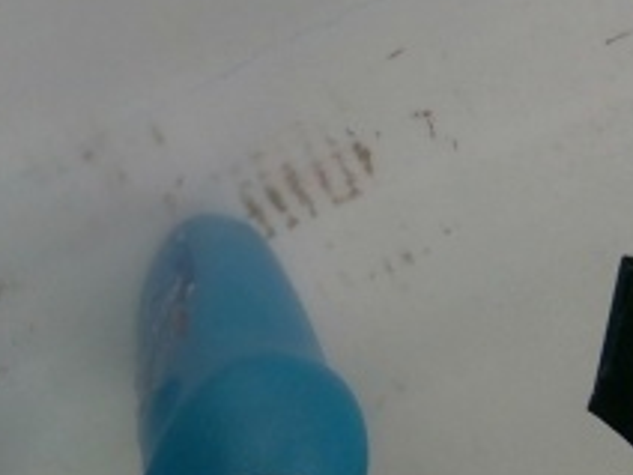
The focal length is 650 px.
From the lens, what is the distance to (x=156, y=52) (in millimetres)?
271

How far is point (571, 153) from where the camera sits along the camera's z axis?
331 millimetres

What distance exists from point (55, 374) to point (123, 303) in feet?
0.159

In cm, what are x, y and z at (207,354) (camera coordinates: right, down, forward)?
(-2.8, 3.0, 16.3)

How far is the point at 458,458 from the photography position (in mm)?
360

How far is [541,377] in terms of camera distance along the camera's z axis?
1.179 ft

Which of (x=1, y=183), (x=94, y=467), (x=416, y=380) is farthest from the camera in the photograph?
(x=416, y=380)

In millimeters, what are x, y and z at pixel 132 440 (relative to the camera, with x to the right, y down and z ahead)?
(-91, 101, 312)

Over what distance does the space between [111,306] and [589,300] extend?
0.239 meters

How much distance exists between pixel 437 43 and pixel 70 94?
16.5 cm

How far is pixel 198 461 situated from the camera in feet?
0.465

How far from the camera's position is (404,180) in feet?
1.029

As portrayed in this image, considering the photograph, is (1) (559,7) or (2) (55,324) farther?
(1) (559,7)

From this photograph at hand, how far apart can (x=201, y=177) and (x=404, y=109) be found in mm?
98

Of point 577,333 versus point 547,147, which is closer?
point 547,147

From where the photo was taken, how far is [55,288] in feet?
0.933

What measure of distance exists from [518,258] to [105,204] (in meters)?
0.201

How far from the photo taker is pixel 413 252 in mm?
324

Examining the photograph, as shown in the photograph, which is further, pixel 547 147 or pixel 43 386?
pixel 547 147

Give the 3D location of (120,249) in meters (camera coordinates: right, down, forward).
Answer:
(-0.090, 0.006, 0.288)

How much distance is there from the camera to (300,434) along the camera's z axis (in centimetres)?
14.5

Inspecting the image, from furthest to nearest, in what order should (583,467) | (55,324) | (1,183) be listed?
(583,467) → (55,324) → (1,183)

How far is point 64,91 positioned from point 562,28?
227mm
